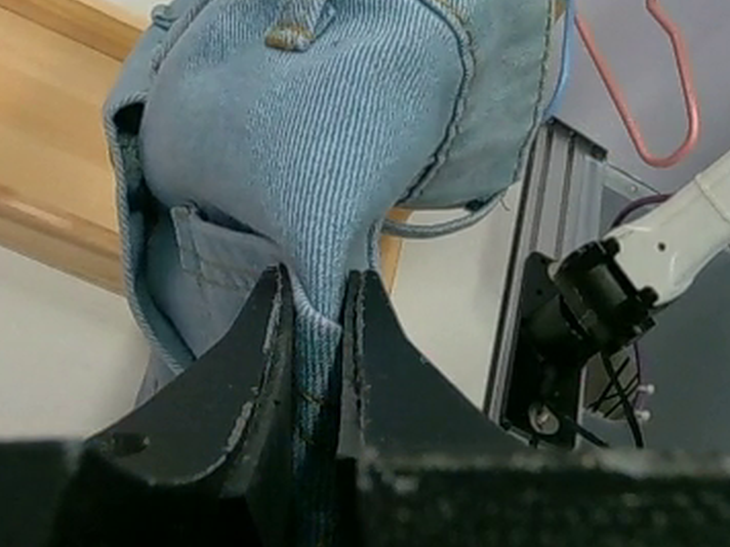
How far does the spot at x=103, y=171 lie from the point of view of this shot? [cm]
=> 65.4 centimetres.
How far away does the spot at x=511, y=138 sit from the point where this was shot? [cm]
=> 18.3 centimetres.
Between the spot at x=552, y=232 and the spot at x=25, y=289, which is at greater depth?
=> The spot at x=552, y=232.
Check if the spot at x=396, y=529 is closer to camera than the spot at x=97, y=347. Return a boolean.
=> True
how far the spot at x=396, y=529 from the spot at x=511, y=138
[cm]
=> 15.9 centimetres.
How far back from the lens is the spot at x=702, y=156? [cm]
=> 92.7 centimetres.
